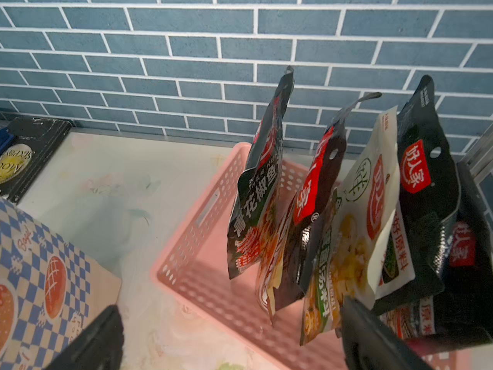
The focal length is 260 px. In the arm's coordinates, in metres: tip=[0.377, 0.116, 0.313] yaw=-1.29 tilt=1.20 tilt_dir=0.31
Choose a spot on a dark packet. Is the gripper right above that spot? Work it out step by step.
Dark packet: at (251, 226)
Spot straight below the gripper: below the image
Gap right in the image ≈ 0.016 m
Gap up in the image ≈ 0.137 m
Image right, in the arm's axes = (cos(yaw), sin(yaw)) = (cos(-1.29), sin(-1.29)) = (0.277, -0.961)
Image up, in the arm's axes = (-sin(yaw), cos(yaw)) = (0.961, 0.277)
Move = gap right × image right + gap up × image up = 0.016 × (0.277, -0.961) + 0.137 × (0.961, 0.277) = (0.136, 0.023) m
Target = tip + move = (0.377, 0.116) + (0.136, 0.023) = (0.513, 0.139) m
Distance to move = √(0.136² + 0.023²) = 0.138 m
Lined up (within 0.02 m)? 0.138 ≥ 0.02, so no
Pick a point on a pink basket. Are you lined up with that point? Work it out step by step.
Pink basket: at (190, 268)
Spot straight below the gripper: below the image
Gap right in the image ≈ -0.082 m
Gap up in the image ≈ 0.137 m
Image right, in the arm's axes = (cos(yaw), sin(yaw)) = (cos(-1.29), sin(-1.29)) = (0.277, -0.961)
Image up, in the arm's axes = (-sin(yaw), cos(yaw)) = (0.961, 0.277)
Move = gap right × image right + gap up × image up = -0.082 × (0.277, -0.961) + 0.137 × (0.961, 0.277) = (0.109, 0.117) m
Target = tip + move = (0.377, 0.116) + (0.109, 0.117) = (0.486, 0.233) m
Distance to move = √(0.109² + 0.117²) = 0.160 m
Lined up (within 0.02 m)? 0.160 ≥ 0.02, so no
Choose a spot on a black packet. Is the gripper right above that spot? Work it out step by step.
Black packet: at (428, 188)
Spot straight below the gripper: below the image
Gap right in the image ≈ 0.148 m
Gap up in the image ≈ 0.096 m
Image right, in the arm's axes = (cos(yaw), sin(yaw)) = (cos(-1.29), sin(-1.29)) = (0.277, -0.961)
Image up, in the arm's axes = (-sin(yaw), cos(yaw)) = (0.961, 0.277)
Move = gap right × image right + gap up × image up = 0.148 × (0.277, -0.961) + 0.096 × (0.961, 0.277) = (0.133, -0.116) m
Target = tip + move = (0.377, 0.116) + (0.133, -0.116) = (0.510, 0.000) m
Distance to move = √(0.133² + (-0.116)²) = 0.176 m
Lined up (within 0.02 m)? 0.176 ≥ 0.02, so no
